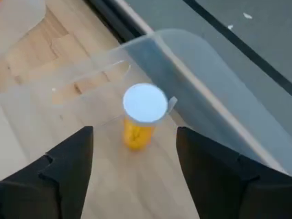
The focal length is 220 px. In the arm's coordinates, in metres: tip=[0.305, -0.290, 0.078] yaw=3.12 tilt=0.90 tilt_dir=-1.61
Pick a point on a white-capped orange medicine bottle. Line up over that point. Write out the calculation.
White-capped orange medicine bottle: at (140, 117)
Going straight down, the gripper lands at: (127, 168)
Gap right in the image ≈ 0.003 m
Gap up in the image ≈ 0.012 m
Image right, in the arm's axes = (cos(yaw), sin(yaw)) = (cos(3.12), sin(3.12)) = (-1.000, 0.022)
Image up, in the arm's axes = (-sin(yaw), cos(yaw)) = (-0.022, -1.000)
Move = gap right × image right + gap up × image up = 0.003 × (-1.000, 0.022) + 0.012 × (-0.022, -1.000) = (-0.003, -0.012) m
Target = tip + move = (0.305, -0.290) + (-0.003, -0.012) = (0.302, -0.302) m
Distance to move = √((-0.003)² + (-0.012)²) = 0.012 m
Lined up to begin with (within 0.02 m)? 0.012 < 0.02, so yes
